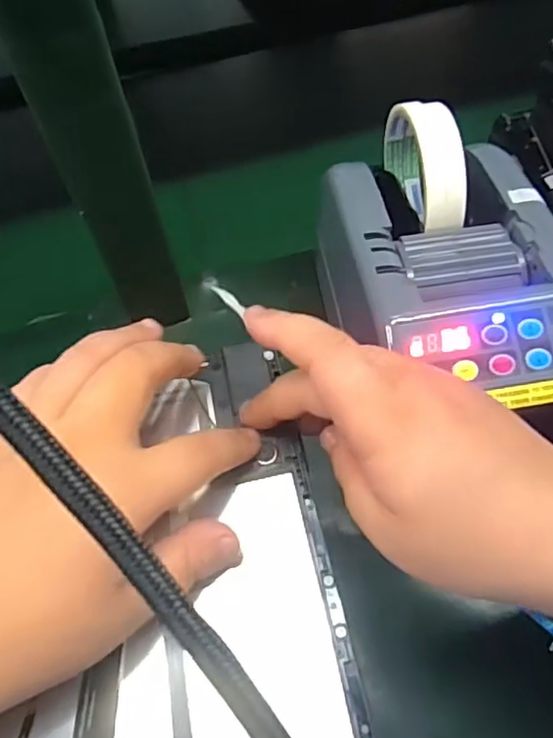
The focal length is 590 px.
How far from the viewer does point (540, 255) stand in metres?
0.28

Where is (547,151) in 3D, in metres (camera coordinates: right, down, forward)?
(0.181, -0.145, 0.382)

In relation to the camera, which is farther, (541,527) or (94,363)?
(94,363)

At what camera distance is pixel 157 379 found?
0.734ft

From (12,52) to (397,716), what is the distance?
366mm

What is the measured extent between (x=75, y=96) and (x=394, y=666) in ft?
1.08

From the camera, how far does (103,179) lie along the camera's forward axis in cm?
30.2

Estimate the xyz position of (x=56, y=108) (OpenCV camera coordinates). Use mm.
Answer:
(-101, -120, 266)

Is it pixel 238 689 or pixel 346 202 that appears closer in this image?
pixel 238 689

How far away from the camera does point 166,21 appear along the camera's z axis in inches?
34.89

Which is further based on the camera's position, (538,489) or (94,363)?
(94,363)

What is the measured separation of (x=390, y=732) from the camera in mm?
319

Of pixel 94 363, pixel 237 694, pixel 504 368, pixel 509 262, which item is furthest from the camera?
pixel 509 262

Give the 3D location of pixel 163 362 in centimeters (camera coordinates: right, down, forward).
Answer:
(-4.3, -0.3, 22.7)

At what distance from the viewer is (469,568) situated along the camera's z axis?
0.617 feet

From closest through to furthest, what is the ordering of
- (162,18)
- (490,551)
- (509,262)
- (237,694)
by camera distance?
(237,694)
(490,551)
(509,262)
(162,18)

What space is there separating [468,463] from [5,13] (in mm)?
241

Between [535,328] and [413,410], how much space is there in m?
0.11

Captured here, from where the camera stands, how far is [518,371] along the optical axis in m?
0.26

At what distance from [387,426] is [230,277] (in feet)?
0.93

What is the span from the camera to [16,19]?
228mm

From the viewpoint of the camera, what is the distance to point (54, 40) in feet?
0.79

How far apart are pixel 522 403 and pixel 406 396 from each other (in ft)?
0.30
